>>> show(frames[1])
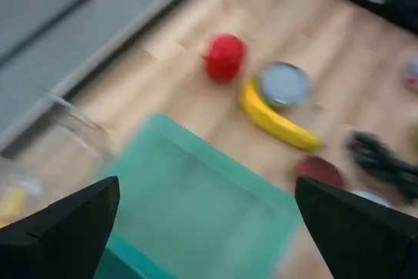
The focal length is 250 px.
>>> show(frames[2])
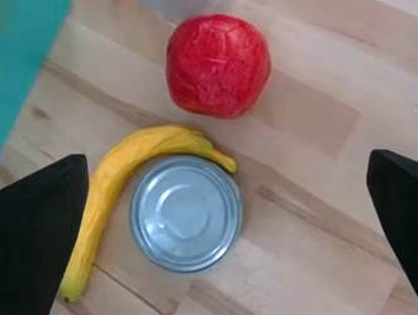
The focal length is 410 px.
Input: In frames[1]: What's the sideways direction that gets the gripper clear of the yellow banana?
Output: left
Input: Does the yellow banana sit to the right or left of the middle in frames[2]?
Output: left
